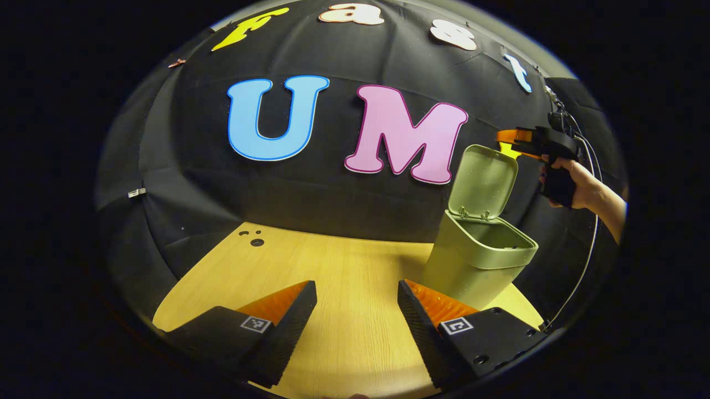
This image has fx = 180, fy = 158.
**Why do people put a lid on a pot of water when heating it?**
A lid traps heat and steam, so the water boils faster.

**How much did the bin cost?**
Can't tell from the photo.

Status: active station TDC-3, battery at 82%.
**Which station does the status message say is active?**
The active station is TDC-3.

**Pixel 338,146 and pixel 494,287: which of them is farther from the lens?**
Pixel 338,146.

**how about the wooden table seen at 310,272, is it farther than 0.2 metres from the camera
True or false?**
True.

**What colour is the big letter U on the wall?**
The letter U is blue.

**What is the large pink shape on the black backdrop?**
A letter M.

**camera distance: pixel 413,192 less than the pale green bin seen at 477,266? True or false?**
False.

